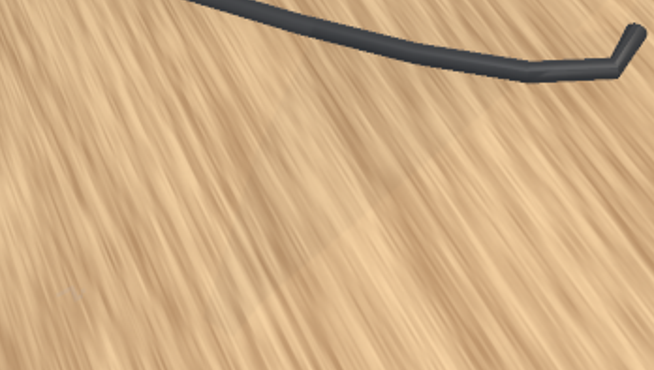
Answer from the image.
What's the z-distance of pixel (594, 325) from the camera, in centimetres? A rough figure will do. 13 cm
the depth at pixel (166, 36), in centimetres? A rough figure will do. 18 cm
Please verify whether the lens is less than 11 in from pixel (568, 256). yep
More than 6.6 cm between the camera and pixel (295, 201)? yep
